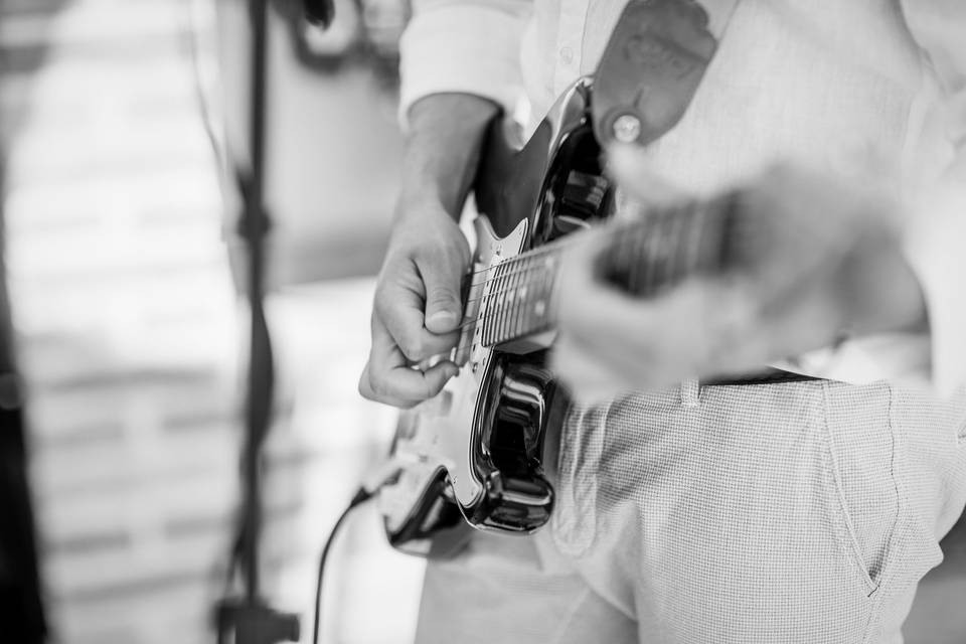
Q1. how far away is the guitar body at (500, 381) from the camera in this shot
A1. Depth: 0.756 meters.

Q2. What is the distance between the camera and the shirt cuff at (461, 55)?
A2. Roughly 0.945 meters from the viewpoint.

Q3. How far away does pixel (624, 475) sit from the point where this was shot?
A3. Approximately 0.771 meters.

